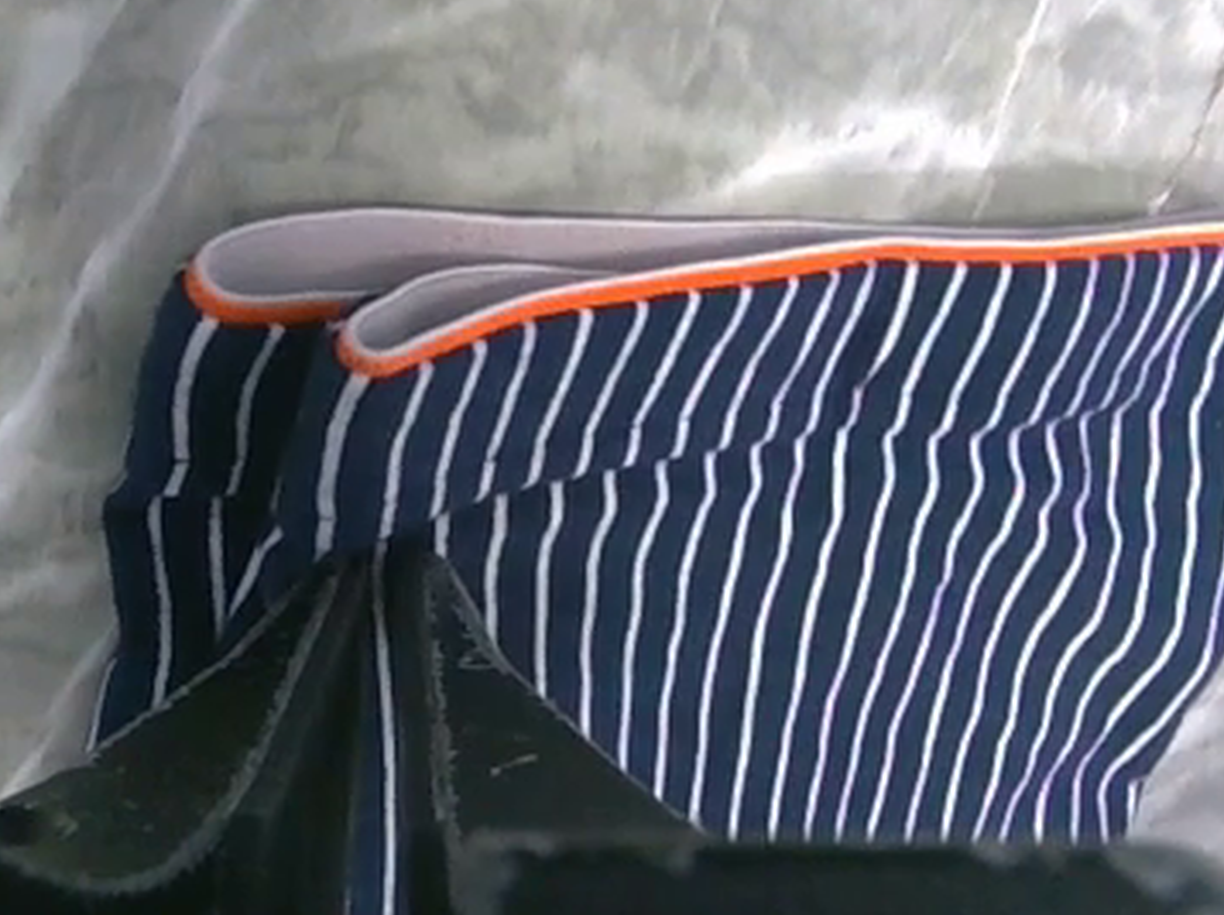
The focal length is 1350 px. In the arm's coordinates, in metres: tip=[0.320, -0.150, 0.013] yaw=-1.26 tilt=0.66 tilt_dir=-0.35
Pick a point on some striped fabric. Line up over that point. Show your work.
Striped fabric: pixel (858, 522)
Where the gripper would land: (377, 579)
Error right in the image ≈ 0.071 m
Error up in the image ≈ -0.008 m (as if seen from straight overhead; perspective puts the point's pixel above the landing spot)
Image right, in the arm's axes = (cos(yaw), sin(yaw)) = (cos(-1.26), sin(-1.26)) = (0.306, -0.952)
Image up, in the arm's axes = (-sin(yaw), cos(yaw)) = (0.952, 0.306)
Move = error right × image right + error up × image up = 0.071 × (0.306, -0.952) + (-0.008) × (0.952, 0.306) = (0.014, -0.070) m
Goal = tip + move = (0.320, -0.150) + (0.014, -0.070) = (0.334, -0.220) m
Distance to move = √(0.014² + (-0.070)²) = 0.071 m
Lined up to begin with (within 0.02 m)? 0.071 ≥ 0.02, so no
